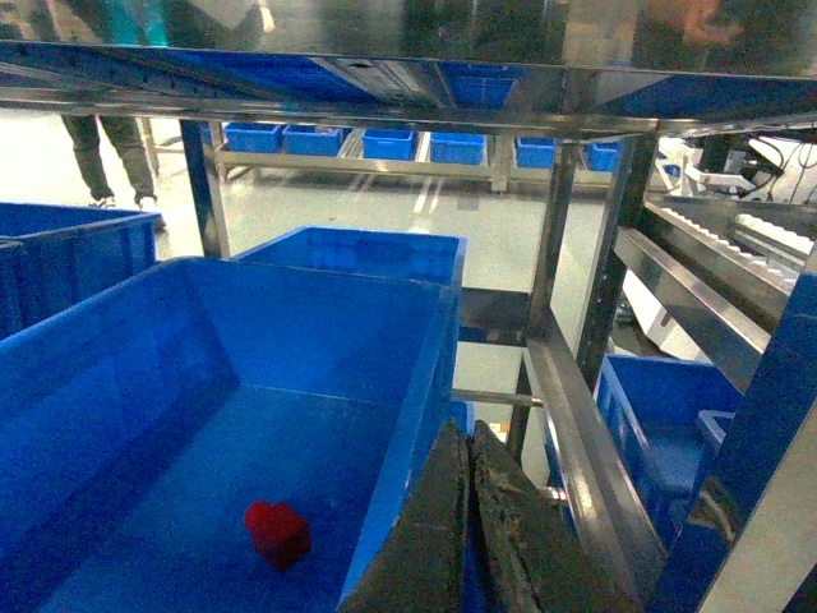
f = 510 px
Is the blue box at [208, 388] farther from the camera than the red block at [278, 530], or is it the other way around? The blue box, it's more distant.
